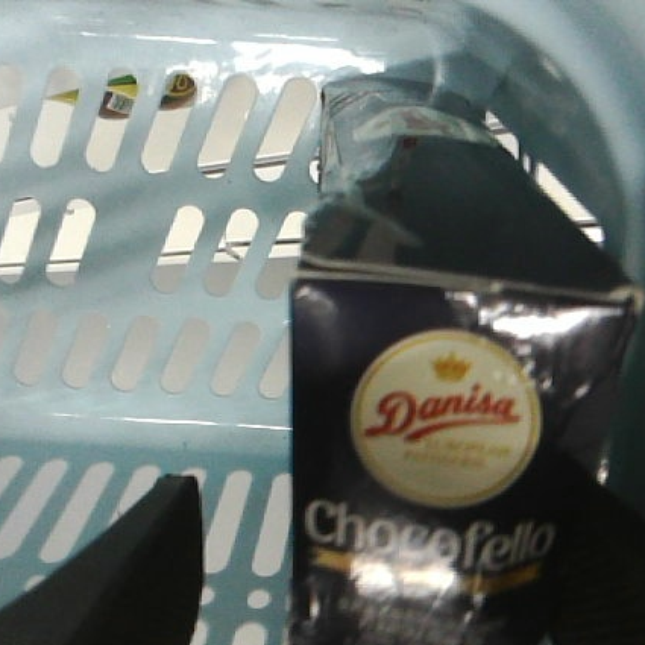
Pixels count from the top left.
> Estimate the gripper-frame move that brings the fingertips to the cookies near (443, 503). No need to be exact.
Estimate: 1 centimeter right, 2 centimeters up and 2 centimeters back.
